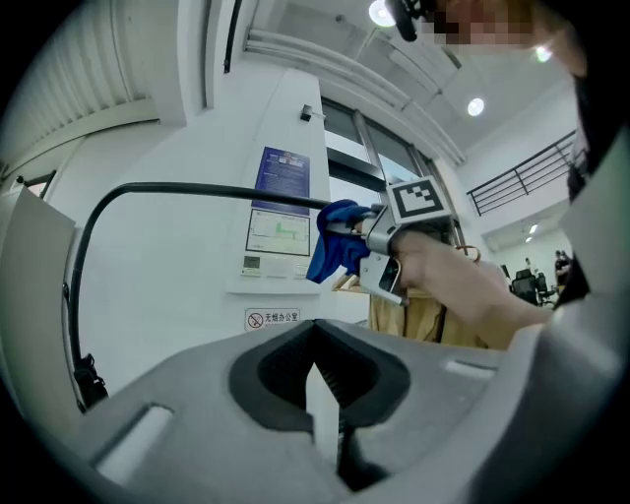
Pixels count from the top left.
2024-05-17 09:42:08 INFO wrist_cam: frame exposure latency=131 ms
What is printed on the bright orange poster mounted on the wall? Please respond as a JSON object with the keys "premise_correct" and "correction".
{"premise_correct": false, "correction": "The poster on the wall is not bright orange; it is purple-blue in its upper part, and its text is too small to read."}
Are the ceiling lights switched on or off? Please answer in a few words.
They are switched on.
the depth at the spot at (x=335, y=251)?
25.0 cm
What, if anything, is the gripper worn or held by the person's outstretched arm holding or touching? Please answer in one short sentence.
It appears to be holding a piece of blue fabric.
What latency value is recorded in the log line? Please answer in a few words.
131 ms
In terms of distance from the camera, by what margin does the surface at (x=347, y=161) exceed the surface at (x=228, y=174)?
75.6 cm
